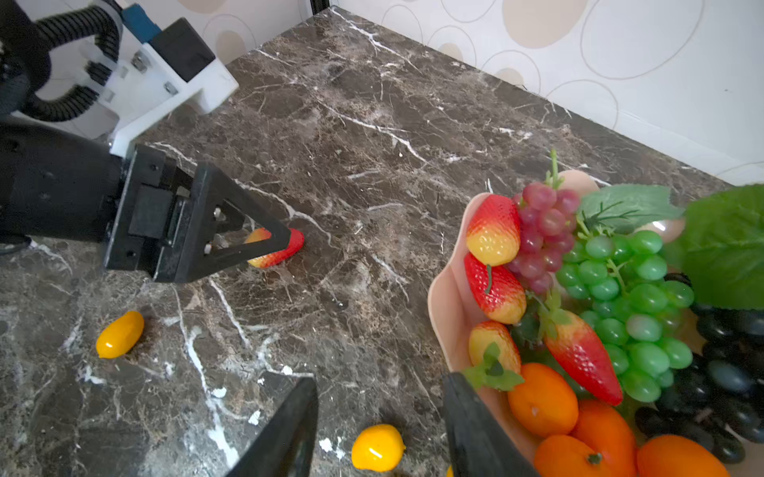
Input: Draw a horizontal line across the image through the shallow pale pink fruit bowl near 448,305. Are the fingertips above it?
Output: No
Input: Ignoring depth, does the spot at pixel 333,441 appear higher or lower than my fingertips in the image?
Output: Lower
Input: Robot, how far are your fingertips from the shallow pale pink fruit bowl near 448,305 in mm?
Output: About 121 mm
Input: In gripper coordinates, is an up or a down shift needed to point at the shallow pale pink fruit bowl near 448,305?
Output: Down
